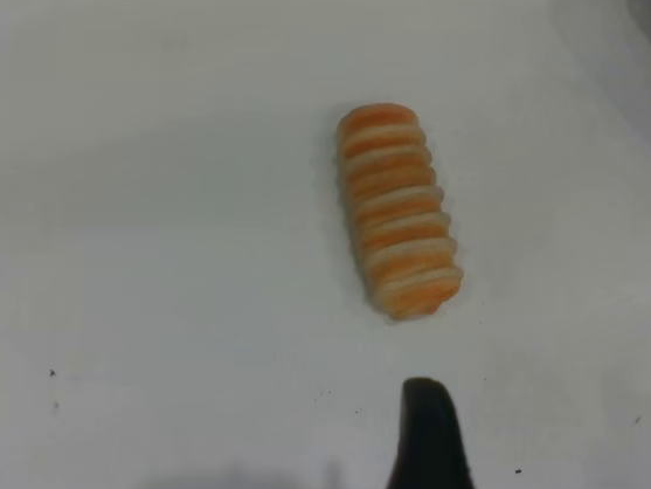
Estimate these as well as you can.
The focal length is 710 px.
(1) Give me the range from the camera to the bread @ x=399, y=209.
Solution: The bread @ x=399, y=209 sits about 46.1 cm away.
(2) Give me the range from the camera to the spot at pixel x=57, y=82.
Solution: The spot at pixel x=57, y=82 sits about 51.0 cm away.
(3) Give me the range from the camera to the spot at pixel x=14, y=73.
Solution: The spot at pixel x=14, y=73 sits about 51.0 cm away.
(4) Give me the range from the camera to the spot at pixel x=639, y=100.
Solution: The spot at pixel x=639, y=100 sits about 54.8 cm away.
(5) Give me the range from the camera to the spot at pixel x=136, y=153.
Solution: The spot at pixel x=136, y=153 sits about 49.8 cm away.
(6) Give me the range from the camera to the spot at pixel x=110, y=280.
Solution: The spot at pixel x=110, y=280 sits about 46.7 cm away.
